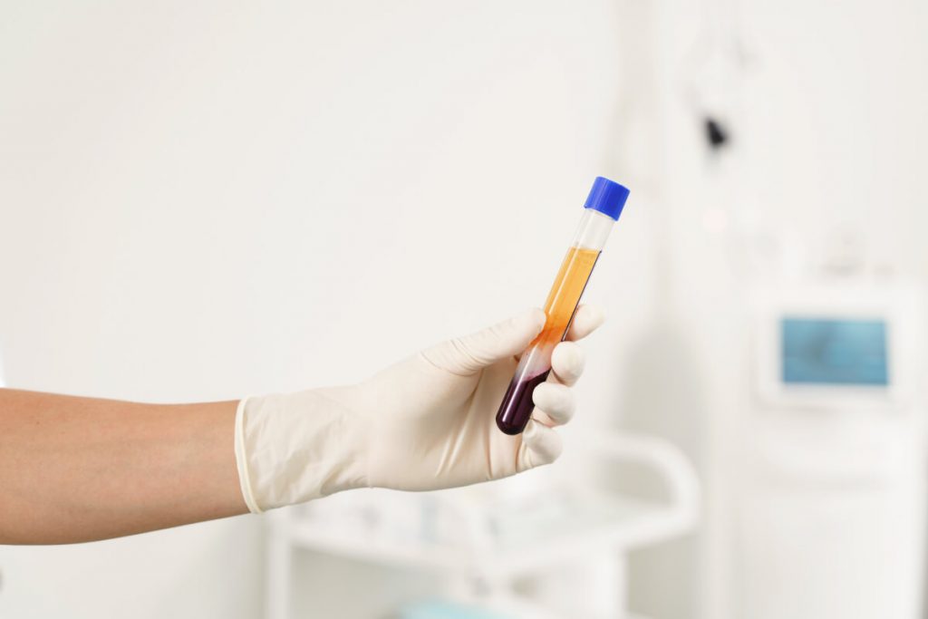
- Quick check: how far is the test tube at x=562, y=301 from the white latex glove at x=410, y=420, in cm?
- 9.2 cm
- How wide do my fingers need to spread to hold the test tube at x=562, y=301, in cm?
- 1.3 cm
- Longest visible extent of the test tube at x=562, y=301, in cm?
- 12.2 cm
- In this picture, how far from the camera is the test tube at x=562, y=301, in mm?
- 636 mm
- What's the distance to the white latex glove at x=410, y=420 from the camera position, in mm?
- 659 mm
